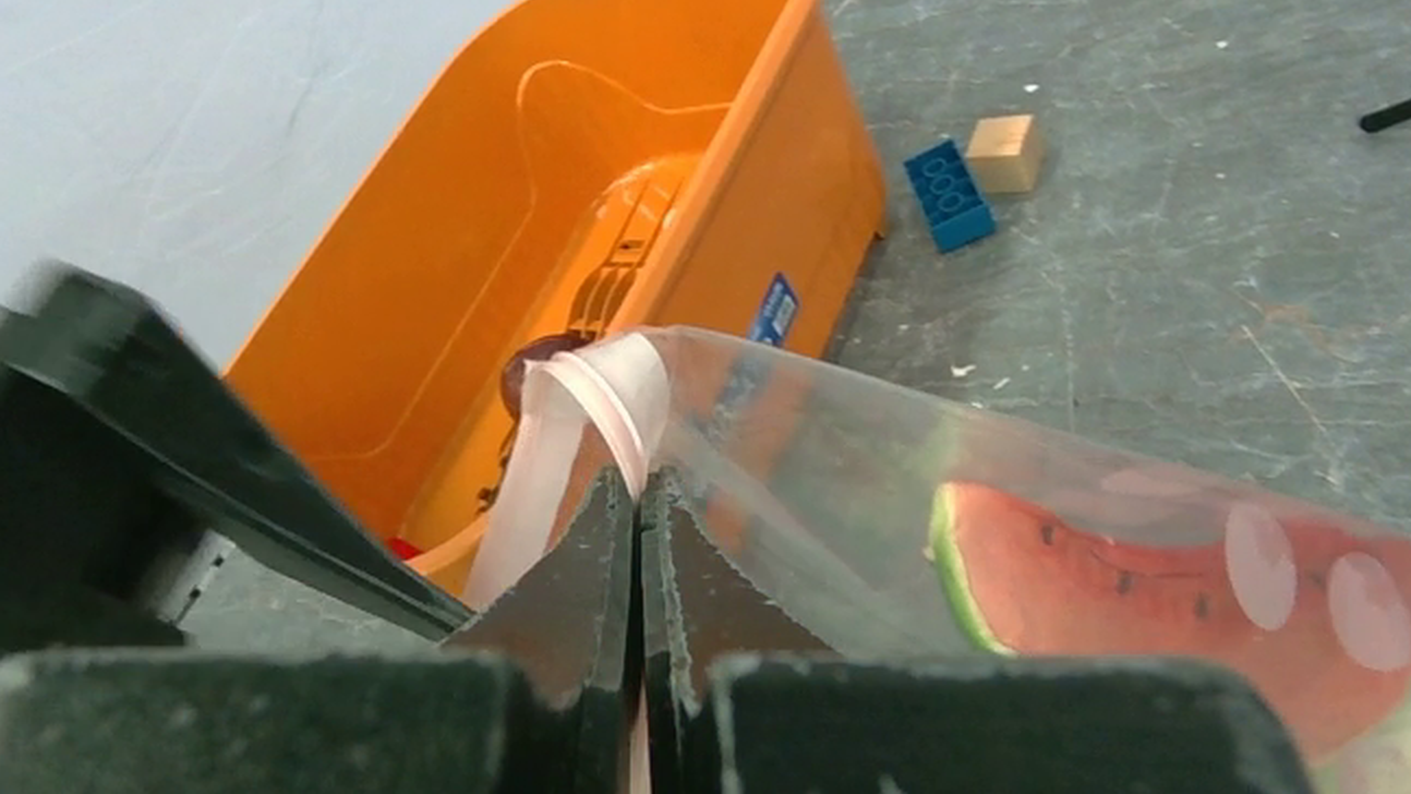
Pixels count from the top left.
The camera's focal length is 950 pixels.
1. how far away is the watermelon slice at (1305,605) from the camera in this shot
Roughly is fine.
About 27 centimetres.
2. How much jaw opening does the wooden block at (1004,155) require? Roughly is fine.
About 4 centimetres.
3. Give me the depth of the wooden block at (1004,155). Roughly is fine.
About 49 centimetres.
